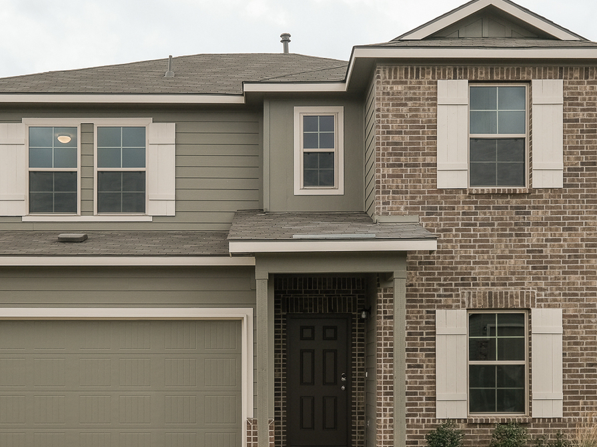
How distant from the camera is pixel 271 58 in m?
15.3

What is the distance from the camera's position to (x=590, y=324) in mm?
10539

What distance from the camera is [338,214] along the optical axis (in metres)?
11.5

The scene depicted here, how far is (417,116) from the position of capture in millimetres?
10693

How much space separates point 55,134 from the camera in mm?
12120

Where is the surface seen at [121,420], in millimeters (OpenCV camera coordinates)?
(-2522, 2807, 11013)

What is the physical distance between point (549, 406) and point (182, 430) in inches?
198

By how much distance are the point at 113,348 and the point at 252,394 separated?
2.13m

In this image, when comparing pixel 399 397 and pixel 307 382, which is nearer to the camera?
pixel 399 397

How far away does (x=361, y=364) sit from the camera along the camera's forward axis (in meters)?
11.7

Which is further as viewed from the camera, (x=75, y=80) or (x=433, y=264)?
(x=75, y=80)

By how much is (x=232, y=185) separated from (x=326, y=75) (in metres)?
2.21

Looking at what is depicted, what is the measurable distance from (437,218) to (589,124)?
2.42 m

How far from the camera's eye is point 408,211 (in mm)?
10585

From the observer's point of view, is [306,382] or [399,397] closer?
[399,397]

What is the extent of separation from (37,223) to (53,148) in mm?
1193

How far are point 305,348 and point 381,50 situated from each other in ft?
14.7

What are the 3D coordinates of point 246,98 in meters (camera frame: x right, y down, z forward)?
(-0.79, -1.89, 11.89)

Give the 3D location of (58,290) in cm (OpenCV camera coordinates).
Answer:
(-343, 95, 1109)

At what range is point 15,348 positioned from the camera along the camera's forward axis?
11.1m

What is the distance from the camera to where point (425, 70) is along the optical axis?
10.7 m
